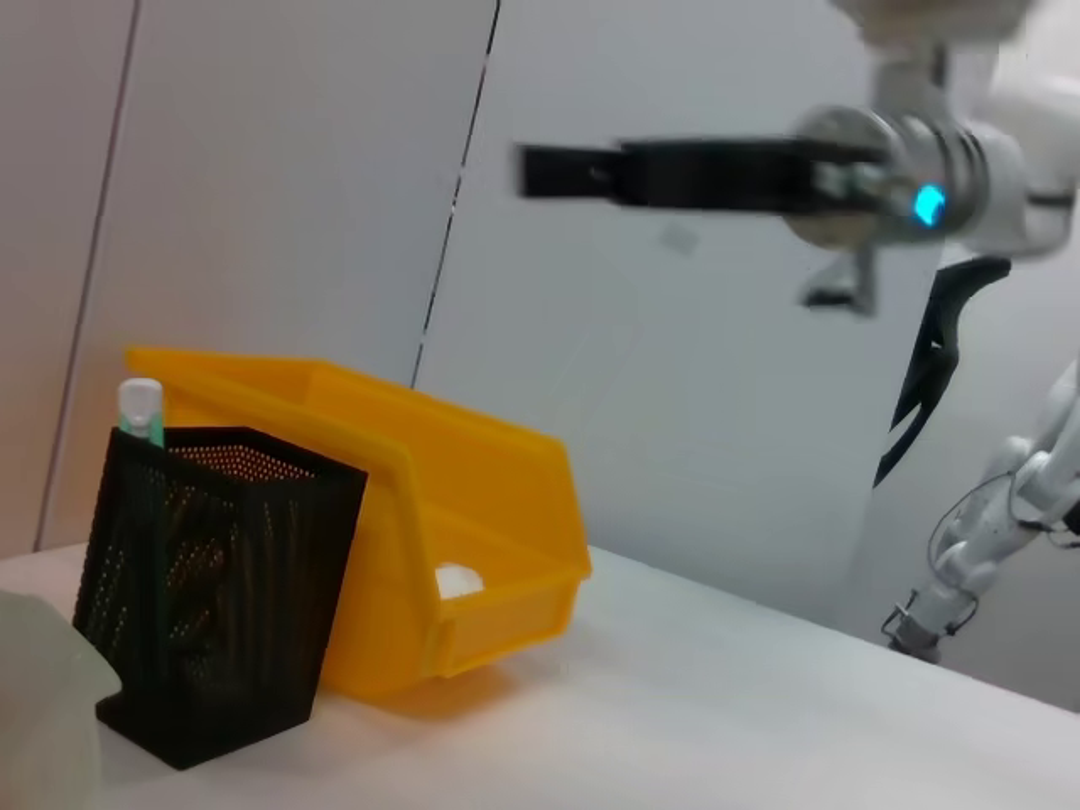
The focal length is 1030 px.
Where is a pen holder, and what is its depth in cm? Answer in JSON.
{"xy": [223, 530], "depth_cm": 36.5}
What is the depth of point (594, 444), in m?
0.869
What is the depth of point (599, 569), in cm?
76.7
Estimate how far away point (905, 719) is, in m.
0.611
